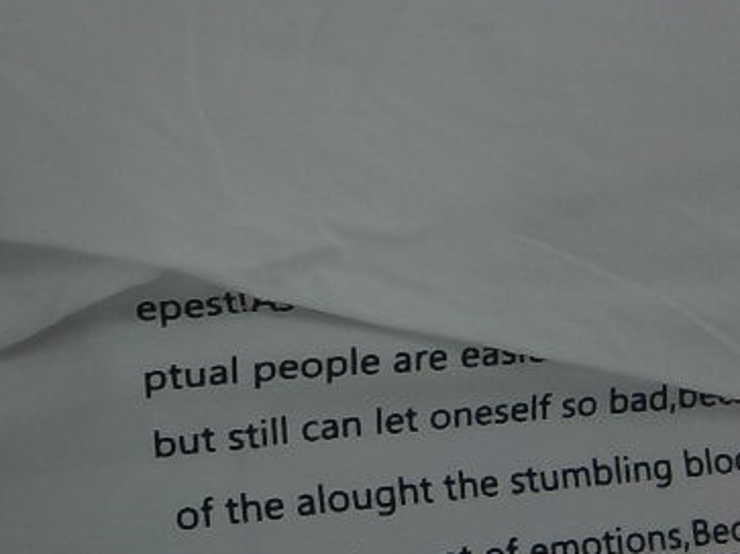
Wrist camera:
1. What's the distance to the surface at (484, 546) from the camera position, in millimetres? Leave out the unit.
305
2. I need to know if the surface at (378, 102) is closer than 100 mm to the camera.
no
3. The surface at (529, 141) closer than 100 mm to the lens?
no
